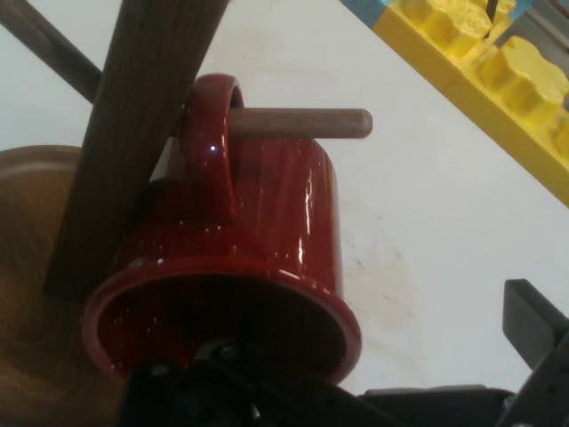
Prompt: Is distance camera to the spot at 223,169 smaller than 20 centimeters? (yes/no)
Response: yes

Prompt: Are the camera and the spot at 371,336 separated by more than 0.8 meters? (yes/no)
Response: no

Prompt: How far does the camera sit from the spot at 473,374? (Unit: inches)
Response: It's roughly 14.2 inches from the lens.

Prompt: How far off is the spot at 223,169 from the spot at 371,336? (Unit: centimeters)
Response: They're about 20.8 centimeters apart.

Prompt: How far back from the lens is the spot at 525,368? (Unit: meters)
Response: Estimated at 0.387 meters.

